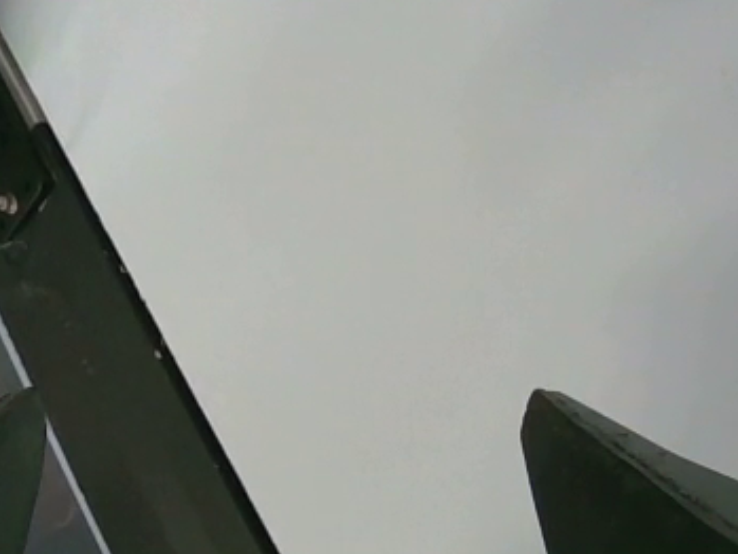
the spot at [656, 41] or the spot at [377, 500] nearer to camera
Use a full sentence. The nearer to the camera, of the spot at [656, 41] and the spot at [377, 500], is the spot at [656, 41].
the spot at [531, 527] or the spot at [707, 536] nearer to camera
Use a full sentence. The nearer to the camera, of the spot at [531, 527] and the spot at [707, 536], is the spot at [707, 536].
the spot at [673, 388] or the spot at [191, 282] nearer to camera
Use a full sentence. The nearer to the camera, of the spot at [673, 388] and the spot at [191, 282], is the spot at [673, 388].
